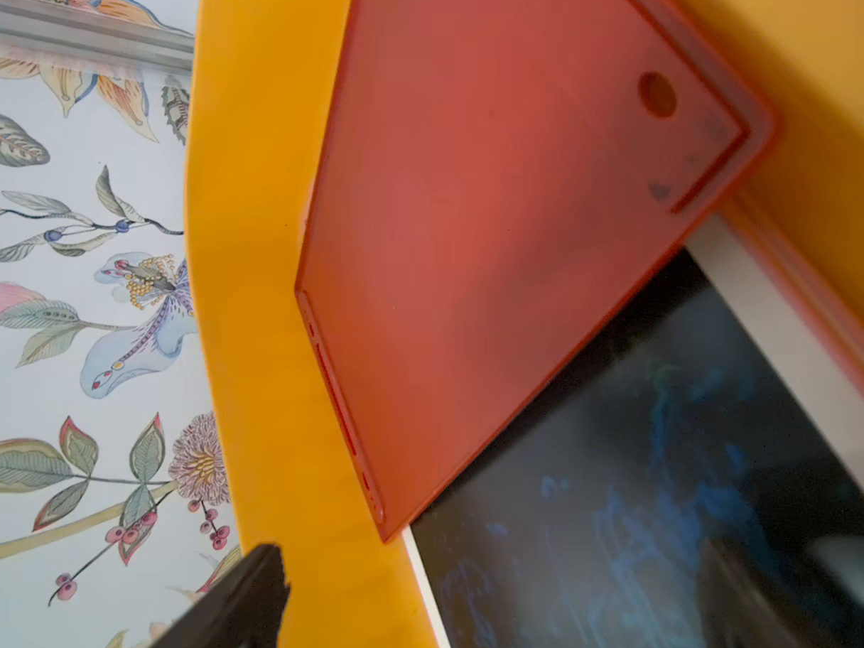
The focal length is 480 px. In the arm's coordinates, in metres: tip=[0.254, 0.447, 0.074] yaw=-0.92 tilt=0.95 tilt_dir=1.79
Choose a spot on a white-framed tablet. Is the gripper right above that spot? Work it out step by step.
White-framed tablet: pixel (629, 526)
Spot straight below the gripper: (619, 512)
Offset right in the image ≈ 0.003 m
Offset up in the image ≈ -0.002 m
Image right, in the arm's axes = (cos(yaw), sin(yaw)) = (cos(-0.92), sin(-0.92)) = (0.606, -0.796)
Image up, in the arm's axes = (-sin(yaw), cos(yaw)) = (0.796, 0.606)
Move = offset right × image right + offset up × image up = 0.003 × (0.606, -0.796) + (-0.002) × (0.796, 0.606) = (0.000, -0.004) m
New position = tip + move = (0.254, 0.447) + (0.000, -0.004) = (0.254, 0.443) m
Distance to move = √(0.000² + (-0.004)²) = 0.004 m
Lined up (within 0.02 m)? 0.004 < 0.02, so yes
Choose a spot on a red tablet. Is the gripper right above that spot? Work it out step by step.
Red tablet: pixel (504, 195)
Spot straight below the gripper: (619, 512)
Offset right in the image ≈ -0.029 m
Offset up in the image ≈ 0.075 m
Image right, in the arm's axes = (cos(yaw), sin(yaw)) = (cos(-0.92), sin(-0.92)) = (0.606, -0.796)
Image up, in the arm's axes = (-sin(yaw), cos(yaw)) = (0.796, 0.606)
Move = offset right × image right + offset up × image up = -0.029 × (0.606, -0.796) + 0.075 × (0.796, 0.606) = (0.042, 0.069) m
New position = tip + move = (0.254, 0.447) + (0.042, 0.069) = (0.296, 0.516) m
Distance to move = √(0.042² + 0.069²) = 0.081 m
Lined up (within 0.02 m)? 0.081 ≥ 0.02, so no
